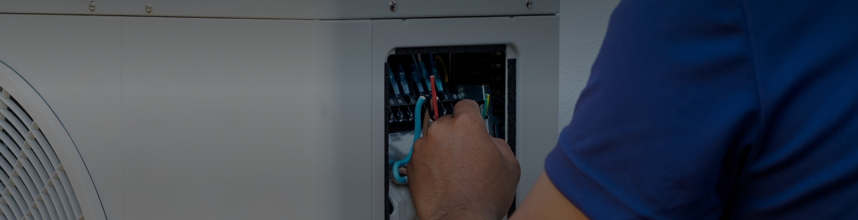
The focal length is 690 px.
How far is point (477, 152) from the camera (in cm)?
51.8
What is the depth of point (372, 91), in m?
0.544
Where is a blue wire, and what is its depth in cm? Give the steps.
Location: (416, 136)
Endpoints: (397, 181), (424, 97)
Span in the image = √((424 − 397)² + (181 − 97)²) = 88 px
Actual span ≈ 7.5 cm
Depth = focal length × actual span ÷ span in the image = 690 × 7.5 ÷ 88 = 58.8 cm
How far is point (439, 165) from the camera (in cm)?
52.1
